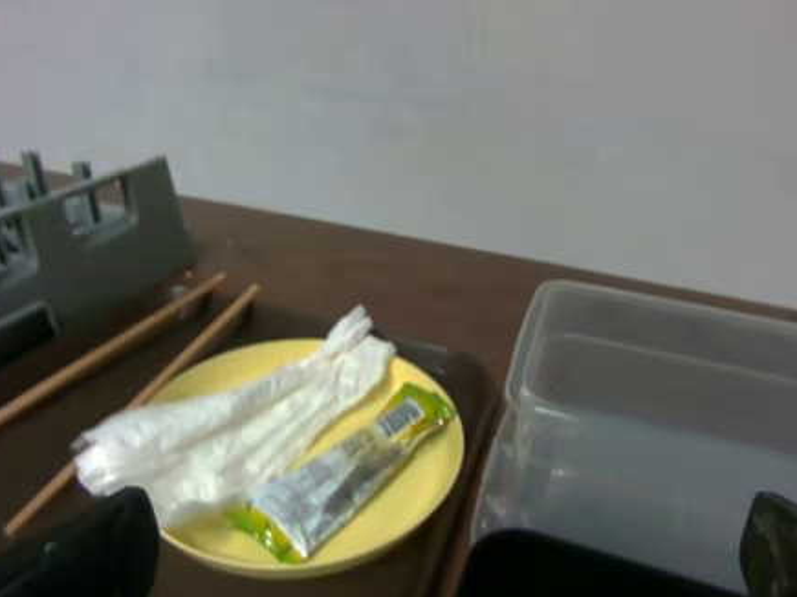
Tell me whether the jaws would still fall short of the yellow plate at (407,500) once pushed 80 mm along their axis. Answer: yes
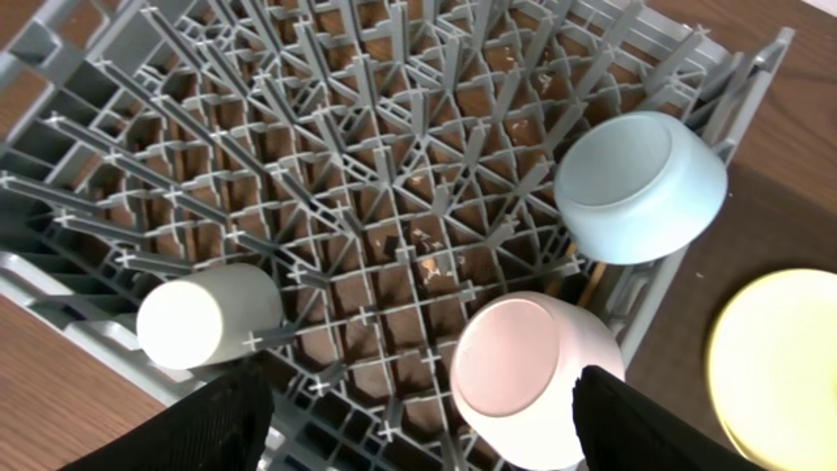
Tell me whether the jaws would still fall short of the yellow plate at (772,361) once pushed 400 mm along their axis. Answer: no
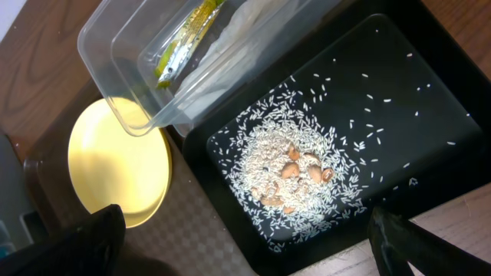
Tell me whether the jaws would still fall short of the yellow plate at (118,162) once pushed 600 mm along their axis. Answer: no
